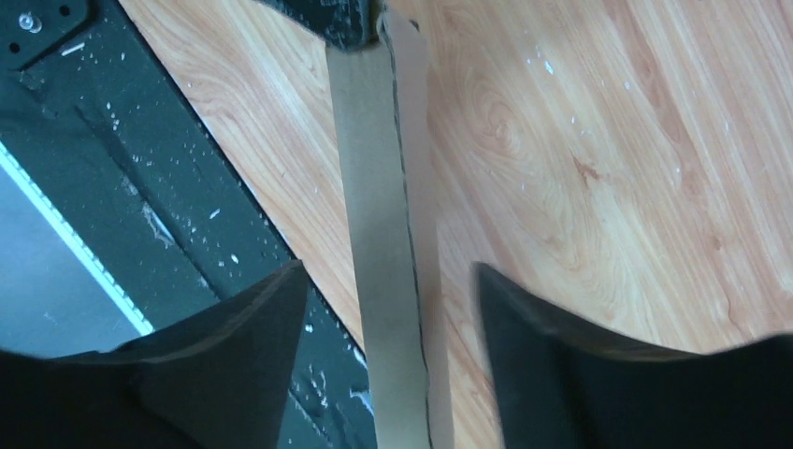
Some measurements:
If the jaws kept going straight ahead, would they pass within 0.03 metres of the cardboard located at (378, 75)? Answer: no
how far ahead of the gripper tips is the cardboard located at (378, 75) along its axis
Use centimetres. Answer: 3.2 centimetres
